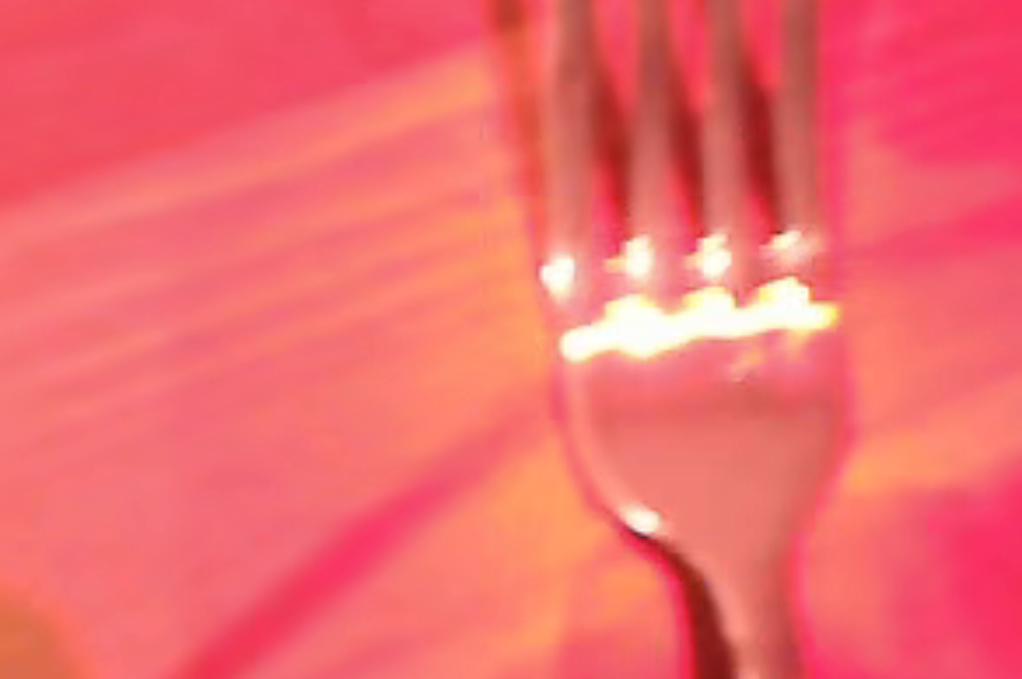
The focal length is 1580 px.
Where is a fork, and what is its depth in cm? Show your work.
Location: (684, 264)
Edges: (581, 482), (833, 470)
Span in pixels = sqrt((833 - 581)^2 + (482 - 470)^2) = 252 px
Real span ≈ 2.4 cm
Depth = focal length * real span / span in pixels = 1580 * 2.4 / 252 = 15.0 cm
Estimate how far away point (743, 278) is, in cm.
14.9
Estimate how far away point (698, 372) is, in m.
0.148
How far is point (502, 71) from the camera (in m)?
0.146
